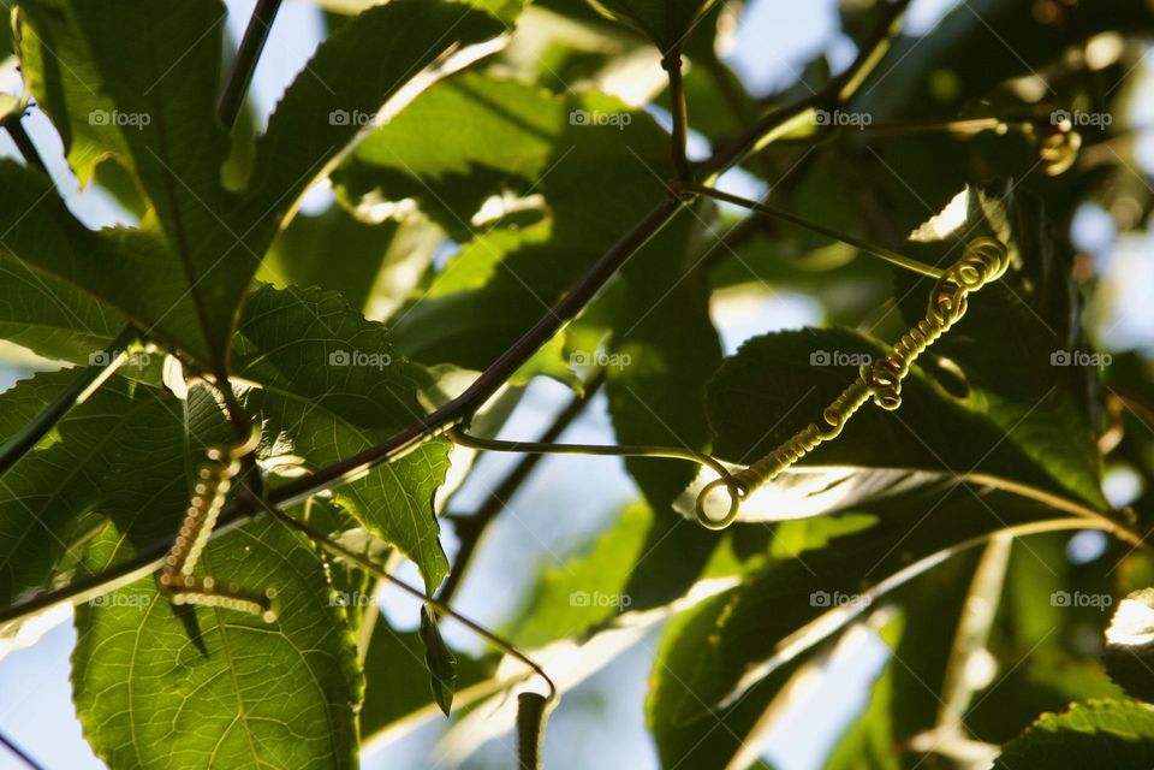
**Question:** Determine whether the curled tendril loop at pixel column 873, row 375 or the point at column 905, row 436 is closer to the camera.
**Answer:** The curled tendril loop at pixel column 873, row 375

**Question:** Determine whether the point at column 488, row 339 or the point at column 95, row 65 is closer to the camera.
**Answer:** The point at column 95, row 65

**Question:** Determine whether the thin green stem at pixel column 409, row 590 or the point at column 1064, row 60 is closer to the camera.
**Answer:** The thin green stem at pixel column 409, row 590

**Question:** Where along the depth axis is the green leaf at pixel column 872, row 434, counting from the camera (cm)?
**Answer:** 30.0 cm

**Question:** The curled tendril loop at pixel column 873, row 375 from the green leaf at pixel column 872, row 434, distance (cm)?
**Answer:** 3.9 cm

